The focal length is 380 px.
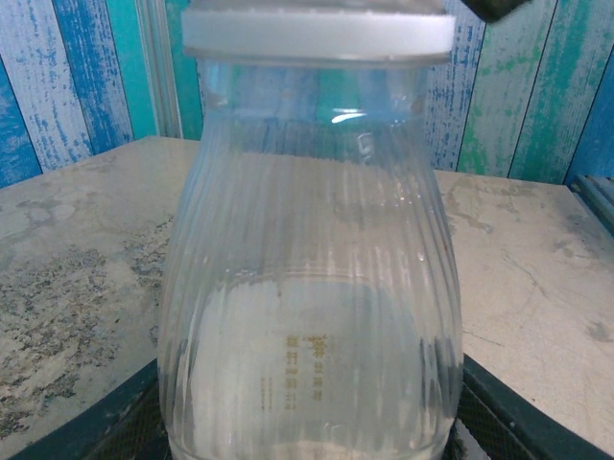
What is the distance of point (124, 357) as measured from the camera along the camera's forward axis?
23.6cm

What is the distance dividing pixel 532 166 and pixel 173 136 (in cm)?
65.9

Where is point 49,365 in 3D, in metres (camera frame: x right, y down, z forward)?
(-0.161, 0.084, 0.230)

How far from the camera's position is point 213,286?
70 millimetres

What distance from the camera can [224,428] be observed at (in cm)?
6.6

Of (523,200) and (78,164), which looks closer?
(523,200)

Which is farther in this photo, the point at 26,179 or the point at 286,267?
the point at 26,179

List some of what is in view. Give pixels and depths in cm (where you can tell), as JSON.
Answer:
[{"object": "white cap", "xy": [317, 33]}, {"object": "blue plank wall", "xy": [87, 67], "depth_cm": 58.3}, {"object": "mottled table", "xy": [78, 241], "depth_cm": 36.3}, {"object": "ribbed clear bottle", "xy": [307, 288]}]

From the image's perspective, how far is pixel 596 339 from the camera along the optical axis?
26.0 cm

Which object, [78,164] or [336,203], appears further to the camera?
[78,164]

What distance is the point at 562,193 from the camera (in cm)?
50.3

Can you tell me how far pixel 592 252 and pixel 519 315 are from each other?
15.3 cm

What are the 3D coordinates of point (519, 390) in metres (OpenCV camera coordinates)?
(0.126, 0.096, 0.221)

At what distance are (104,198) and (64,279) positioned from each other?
0.560ft

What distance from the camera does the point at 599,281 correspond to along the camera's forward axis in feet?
1.058

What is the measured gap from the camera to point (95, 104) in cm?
60.5

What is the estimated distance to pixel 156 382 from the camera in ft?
0.238

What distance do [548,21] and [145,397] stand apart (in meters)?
0.640
